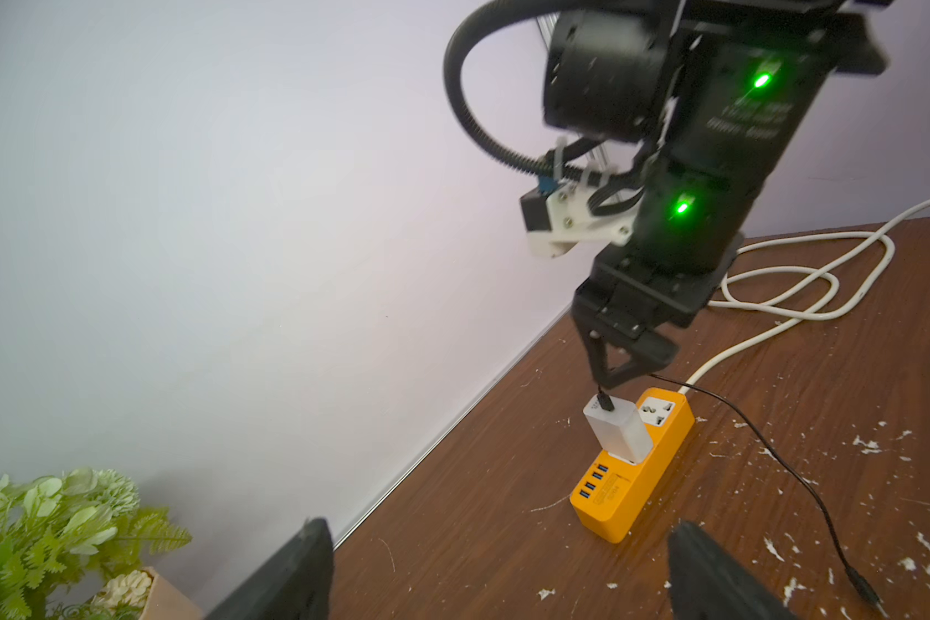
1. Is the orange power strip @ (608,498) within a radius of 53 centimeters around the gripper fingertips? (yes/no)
Yes.
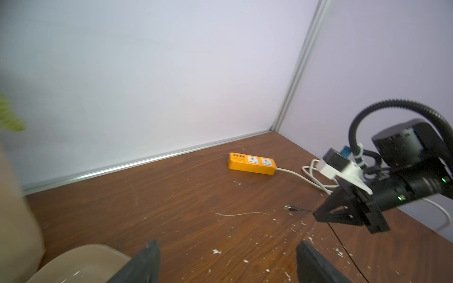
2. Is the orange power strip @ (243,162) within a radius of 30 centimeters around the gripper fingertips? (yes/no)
No.
